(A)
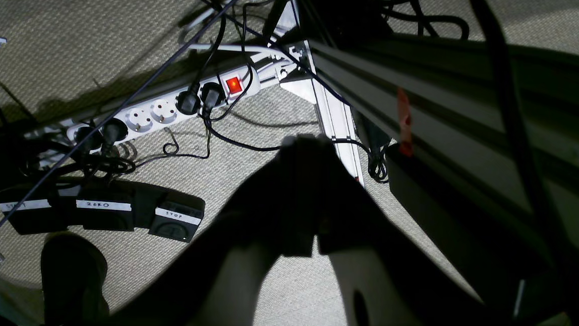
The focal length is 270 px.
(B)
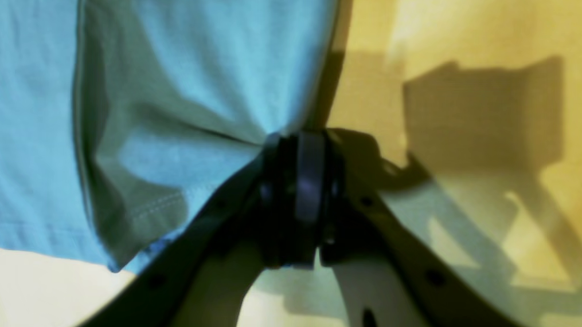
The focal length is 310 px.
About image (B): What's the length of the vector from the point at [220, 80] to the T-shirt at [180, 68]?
about 0.017 meters
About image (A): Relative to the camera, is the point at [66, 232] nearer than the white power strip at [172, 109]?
no
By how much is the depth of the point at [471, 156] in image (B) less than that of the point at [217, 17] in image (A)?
0.374 meters
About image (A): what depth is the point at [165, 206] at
about 0.612 meters
